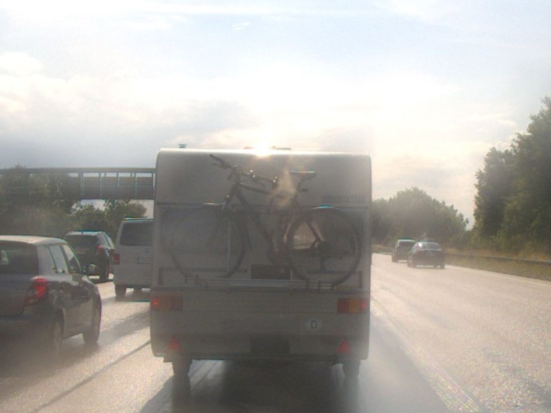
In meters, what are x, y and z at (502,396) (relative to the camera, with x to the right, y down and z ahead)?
(2.29, 1.83, 10.47)

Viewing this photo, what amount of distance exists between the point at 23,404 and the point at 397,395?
3.49 meters

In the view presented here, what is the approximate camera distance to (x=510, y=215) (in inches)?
2883

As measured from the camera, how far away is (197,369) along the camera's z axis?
9.99 meters

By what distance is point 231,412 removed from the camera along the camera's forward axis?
977cm

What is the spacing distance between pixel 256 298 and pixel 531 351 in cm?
614

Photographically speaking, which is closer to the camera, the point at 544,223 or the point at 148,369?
the point at 148,369

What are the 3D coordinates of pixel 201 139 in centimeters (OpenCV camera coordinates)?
(-71, -61, 1020)

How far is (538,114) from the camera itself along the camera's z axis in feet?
204

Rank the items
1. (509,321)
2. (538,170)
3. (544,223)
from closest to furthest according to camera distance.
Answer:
(509,321), (538,170), (544,223)

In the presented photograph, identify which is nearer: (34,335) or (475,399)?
(475,399)

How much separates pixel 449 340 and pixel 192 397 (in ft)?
23.0

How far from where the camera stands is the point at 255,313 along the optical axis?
9.95m

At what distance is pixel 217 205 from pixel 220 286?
28.2 inches

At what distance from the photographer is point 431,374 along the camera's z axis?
1203 cm

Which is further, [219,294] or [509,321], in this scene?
[509,321]

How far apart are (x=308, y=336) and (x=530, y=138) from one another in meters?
53.4

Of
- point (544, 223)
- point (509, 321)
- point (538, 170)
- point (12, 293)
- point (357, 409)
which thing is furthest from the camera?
point (544, 223)

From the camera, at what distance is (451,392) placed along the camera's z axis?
417 inches

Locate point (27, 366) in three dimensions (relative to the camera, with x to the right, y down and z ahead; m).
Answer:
(-2.87, 1.77, 12.38)

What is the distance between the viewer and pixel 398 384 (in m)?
9.97

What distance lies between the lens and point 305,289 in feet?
31.8

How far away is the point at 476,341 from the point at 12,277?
290 inches
